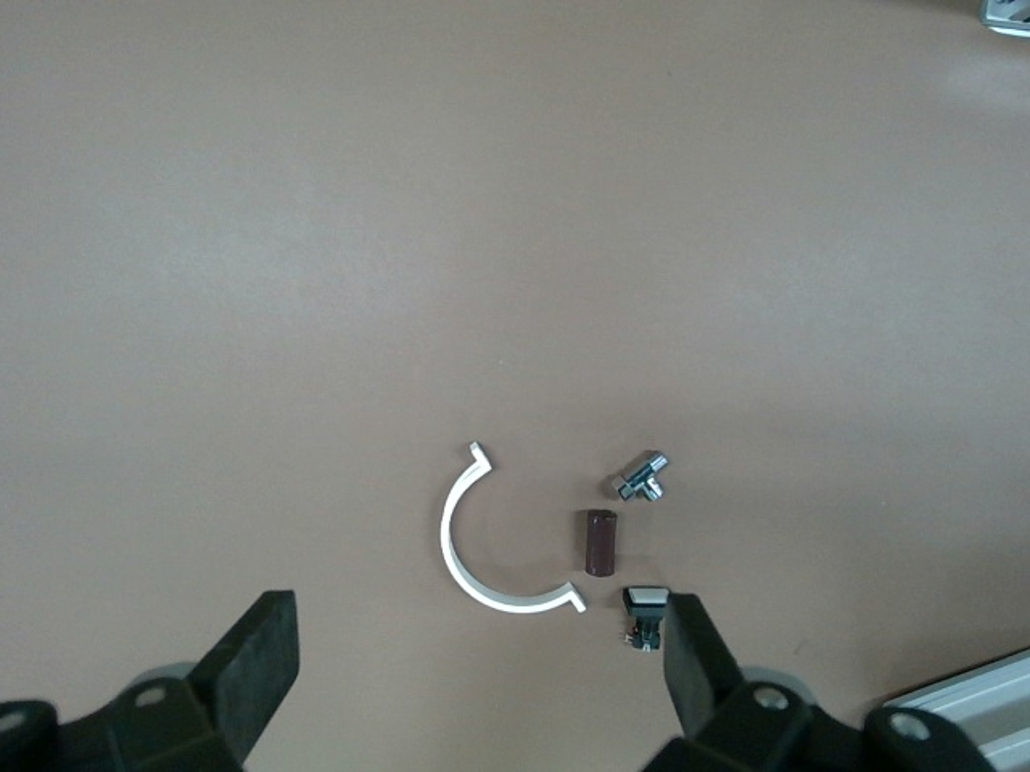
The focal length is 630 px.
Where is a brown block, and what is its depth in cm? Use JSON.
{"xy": [599, 542], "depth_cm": 61.2}
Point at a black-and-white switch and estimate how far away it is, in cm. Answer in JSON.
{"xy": [644, 608], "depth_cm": 61.9}
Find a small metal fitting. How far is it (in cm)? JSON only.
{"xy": [644, 476], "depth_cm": 61.5}
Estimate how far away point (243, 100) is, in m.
0.575
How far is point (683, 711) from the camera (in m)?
0.134
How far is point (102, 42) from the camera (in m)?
0.563
